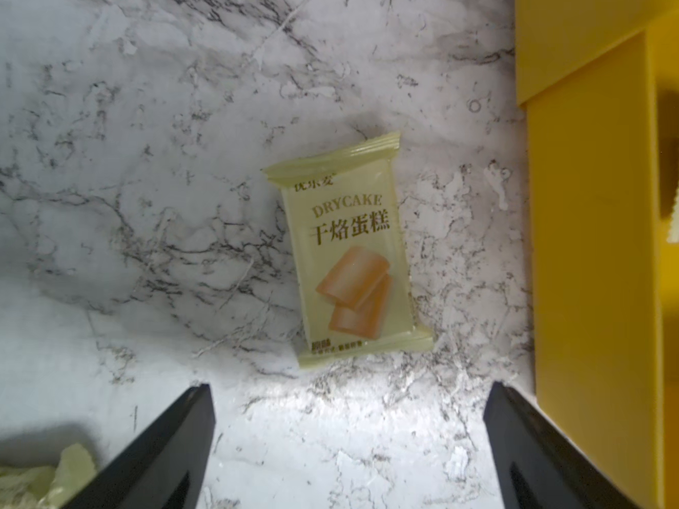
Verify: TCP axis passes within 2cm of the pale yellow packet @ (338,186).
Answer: Nope
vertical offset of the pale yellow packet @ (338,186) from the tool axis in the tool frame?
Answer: Move the gripper 4cm up.
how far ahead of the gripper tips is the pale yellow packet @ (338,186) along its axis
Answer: 6cm along the approach axis.
